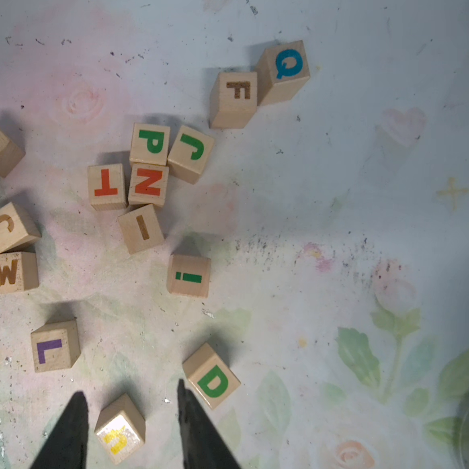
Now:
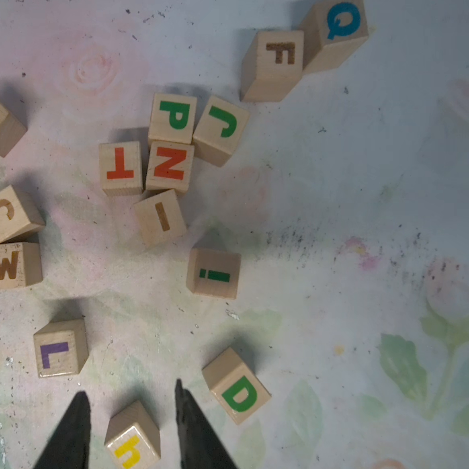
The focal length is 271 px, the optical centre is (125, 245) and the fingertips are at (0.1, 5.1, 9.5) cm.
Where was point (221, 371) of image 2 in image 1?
[197, 363]
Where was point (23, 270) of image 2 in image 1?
[22, 276]
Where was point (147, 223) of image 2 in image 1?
[129, 233]
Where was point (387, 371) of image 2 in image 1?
[345, 361]
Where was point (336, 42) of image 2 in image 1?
[283, 81]
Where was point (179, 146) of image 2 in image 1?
[155, 167]
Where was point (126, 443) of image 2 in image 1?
[113, 429]
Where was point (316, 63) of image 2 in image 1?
[269, 97]
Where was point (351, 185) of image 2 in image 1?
[306, 198]
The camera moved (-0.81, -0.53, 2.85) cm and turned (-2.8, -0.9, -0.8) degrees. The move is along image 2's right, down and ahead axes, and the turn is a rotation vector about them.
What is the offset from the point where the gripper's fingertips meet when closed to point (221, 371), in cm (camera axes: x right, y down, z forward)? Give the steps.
Same point in image 1: (197, 363)
Lens distortion: small
Without the rotation = (197, 363) rotated by (2.8, 0.9, 0.8) degrees = (199, 349)
Shift in x = 199 - 221 = -22 px
Pixels from centre = 199 - 125 = 74 px
Depth = (focal length · move right - pixels from centre · move ahead) / shift = (271 · (-0.81) - 74 · 2.85) / (-22) = (-219.51 - 210.9) / (-22) = -430.41 / (-22) = 19.6 cm
Right of the camera ≈ 7.0 cm
Down from the camera ≈ 8.5 cm
From the fingertips = (right, down, depth) - fingertips = (7.0, 8.5, 19.6) - (0.1, 5.1, 9.5) = (6.9, 3.4, 10.1) cm
If I closed now, would that point be between the fingertips? no
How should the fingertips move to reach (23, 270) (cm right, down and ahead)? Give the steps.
Same point in image 1: (22, 276)
Lens distortion: small
Without the rotation = (22, 276) rotated by (2.8, 0.9, 0.8) degrees = (27, 261)
Shift in y = 261 - 270 = -9 px, too small to triangulate
Estimated depth ≈ 19.2 cm
Right of the camera = (x - centre x) · depth / focal length = (23 - 125) · 19.2 / 271 = -7.2 cm
Down from the camera = (y - centre y) · depth / focal length = (270 - 245) · 19.2 / 271 = 1.8 cm
From the fingertips = (right, down, depth) - fingertips = (-7.2, 1.8, 19.2) - (0.1, 5.1, 9.5) = (-7.3, -3.3, 9.7) cm
If I closed now, would that point be between the fingertips? no
